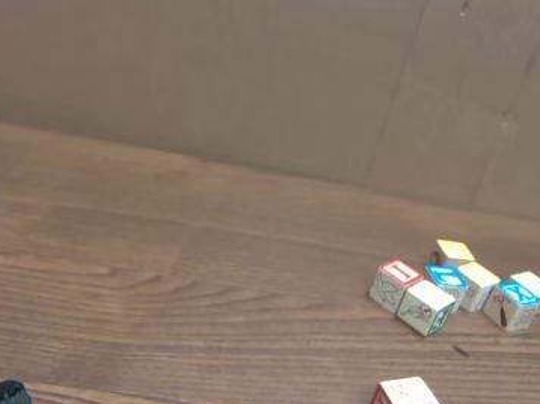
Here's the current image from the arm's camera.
- depth of the cube at (512, 305)
Report lengths in mm.
- roughly 415 millimetres
- Width of the cube at (512, 305) please. Report lengths in mm.
- roughly 40 millimetres
- How far off is the pale block at (481, 279) from whoever took this picture? Report lengths in mm.
- roughly 429 millimetres
